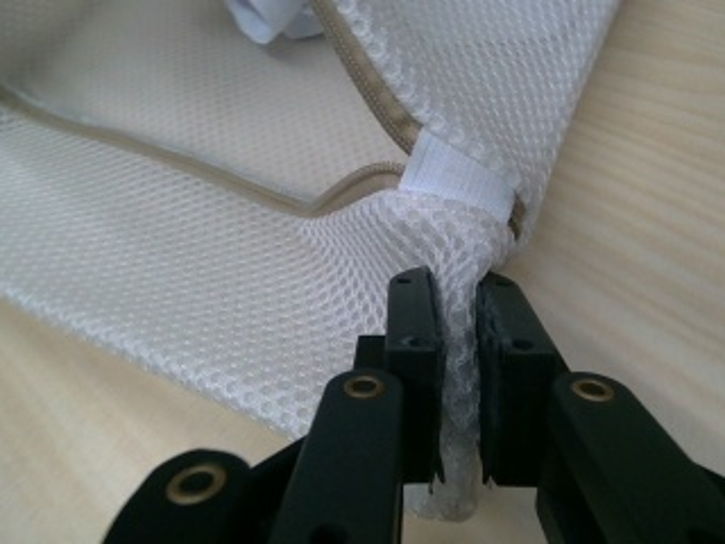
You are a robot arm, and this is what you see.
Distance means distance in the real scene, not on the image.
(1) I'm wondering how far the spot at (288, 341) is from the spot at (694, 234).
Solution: 0.119 metres.
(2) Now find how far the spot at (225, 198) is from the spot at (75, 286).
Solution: 0.054 metres.
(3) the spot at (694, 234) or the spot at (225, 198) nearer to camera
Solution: The spot at (694, 234).
